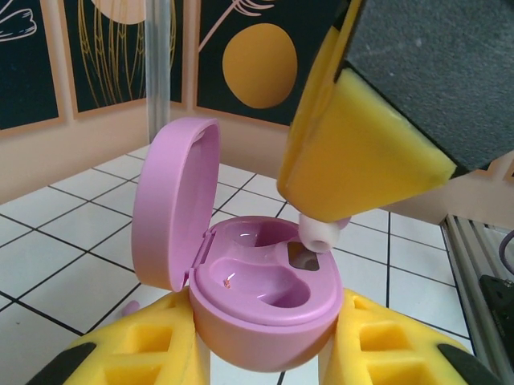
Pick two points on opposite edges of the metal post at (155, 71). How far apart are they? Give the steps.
Real size ≈ 5.7 cm
Edge pixels: (145, 71), (169, 71)
Size in pixels = 169 - 145 = 24 px
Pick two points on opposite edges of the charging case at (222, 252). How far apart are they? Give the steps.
Real size ≈ 5.6 cm
Edge pixels: (145, 162), (312, 356)
Size in pixels = sqrt((312 - 145)^2 + (356 - 162)^2) = 256 px
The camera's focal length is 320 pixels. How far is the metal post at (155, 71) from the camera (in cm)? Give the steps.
Depth = focal length * real size / size in pixels = 320 * 5.7 / 24 = 76.0 cm
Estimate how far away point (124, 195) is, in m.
0.579
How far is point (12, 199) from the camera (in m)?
0.535
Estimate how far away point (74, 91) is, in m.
0.593
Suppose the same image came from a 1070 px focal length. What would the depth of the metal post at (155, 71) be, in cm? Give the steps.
Depth = focal length * real size / size in pixels = 1070 * 5.7 / 24 = 254.1 cm
